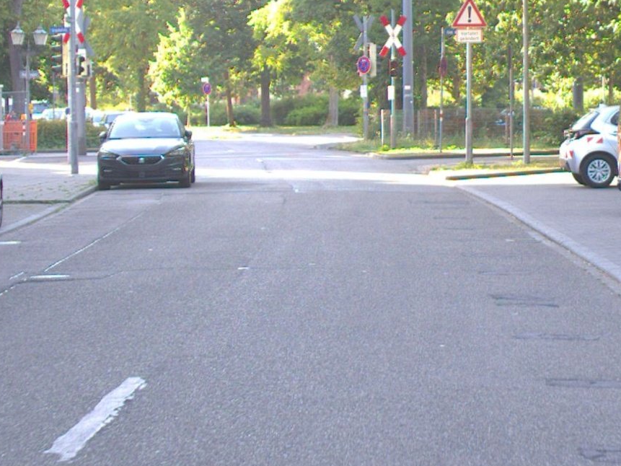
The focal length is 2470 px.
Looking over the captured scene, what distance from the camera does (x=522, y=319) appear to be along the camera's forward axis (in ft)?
58.7

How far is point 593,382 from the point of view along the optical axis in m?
13.8

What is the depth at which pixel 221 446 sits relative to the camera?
1115cm

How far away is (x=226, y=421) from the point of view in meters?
12.1

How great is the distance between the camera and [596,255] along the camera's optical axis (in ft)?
85.4

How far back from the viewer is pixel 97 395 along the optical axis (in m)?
13.2

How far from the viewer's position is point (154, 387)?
13.5 meters

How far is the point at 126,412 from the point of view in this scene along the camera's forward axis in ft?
40.9

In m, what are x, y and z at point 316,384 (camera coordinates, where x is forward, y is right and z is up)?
(13.52, 0.03, -0.82)

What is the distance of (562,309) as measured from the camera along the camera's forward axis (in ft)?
62.0
